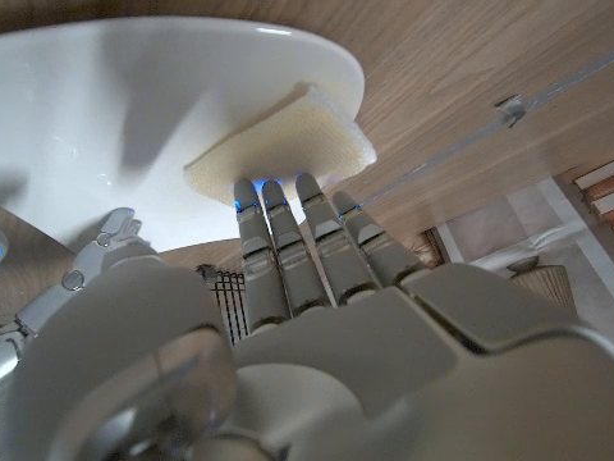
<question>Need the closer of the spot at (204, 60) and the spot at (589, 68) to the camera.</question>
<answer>spot at (204, 60)</answer>
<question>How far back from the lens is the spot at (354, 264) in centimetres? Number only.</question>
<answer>10.2</answer>
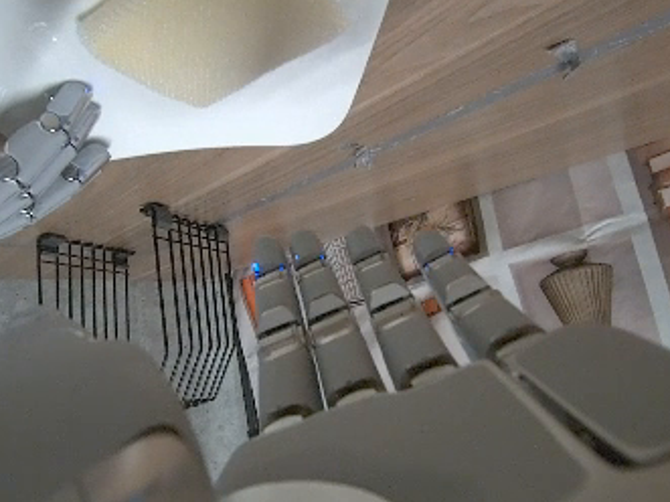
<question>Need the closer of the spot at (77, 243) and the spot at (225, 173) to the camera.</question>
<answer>spot at (225, 173)</answer>
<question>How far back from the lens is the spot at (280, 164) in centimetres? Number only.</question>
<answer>42.1</answer>
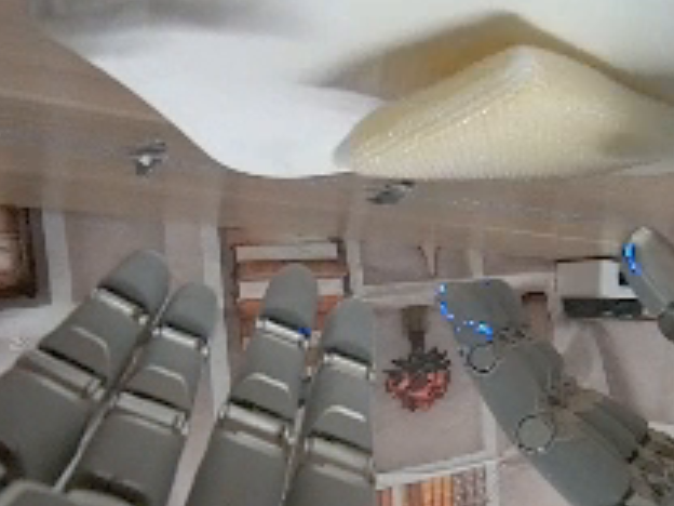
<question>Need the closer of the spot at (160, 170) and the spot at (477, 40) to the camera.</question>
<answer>spot at (477, 40)</answer>
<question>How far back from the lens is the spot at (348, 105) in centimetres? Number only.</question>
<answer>25.7</answer>
